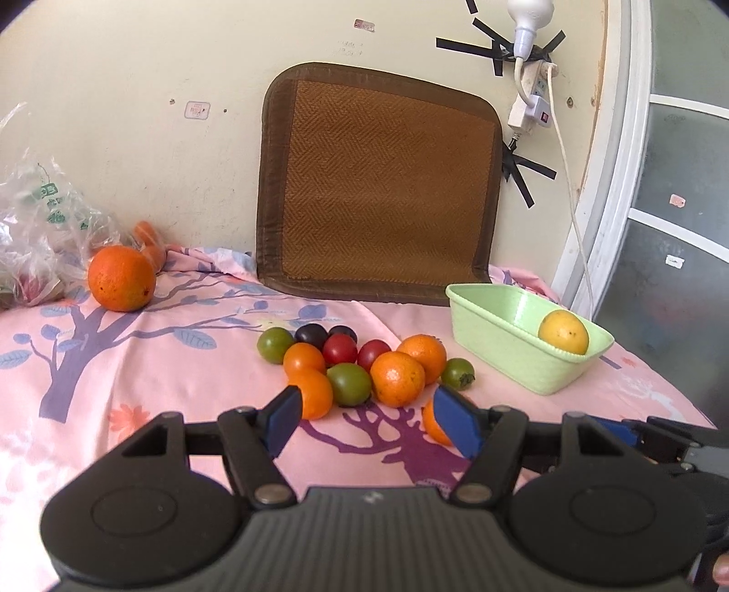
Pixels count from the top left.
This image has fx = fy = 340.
The point at (x=320, y=227) is at a depth of 18.3 inches.
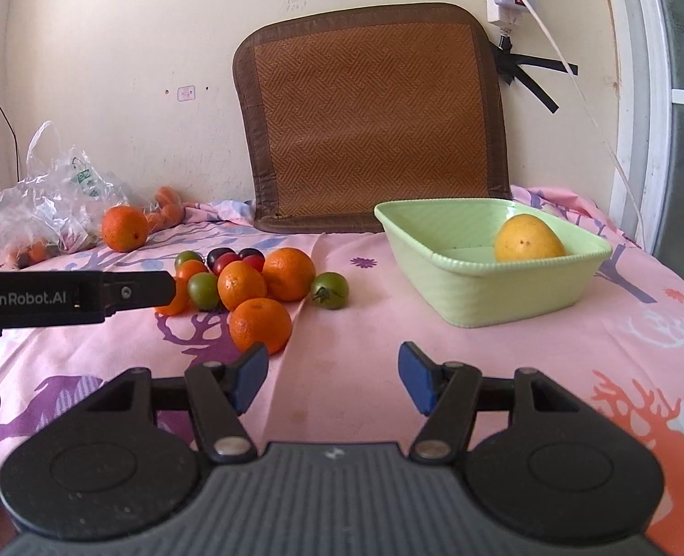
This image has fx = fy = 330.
The point at (x=345, y=245) is at a depth of 14.7 inches.
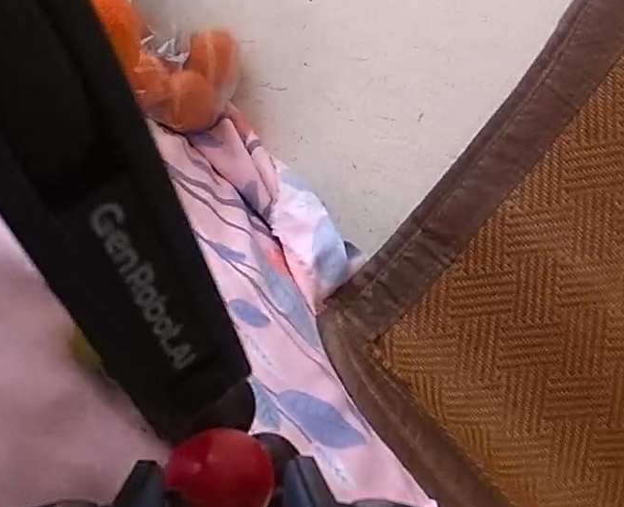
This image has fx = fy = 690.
The point at (x=454, y=266) is at a depth of 15.7 inches.
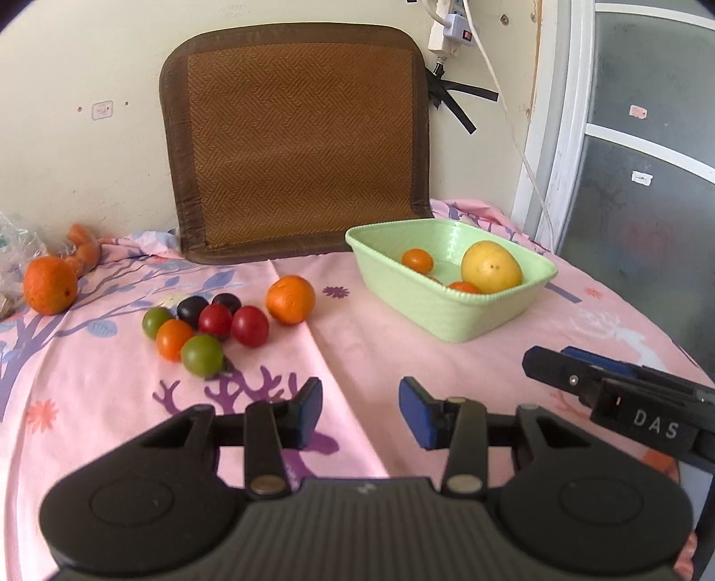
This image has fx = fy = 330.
The point at (x=648, y=305) is at a depth of 16.6 inches.
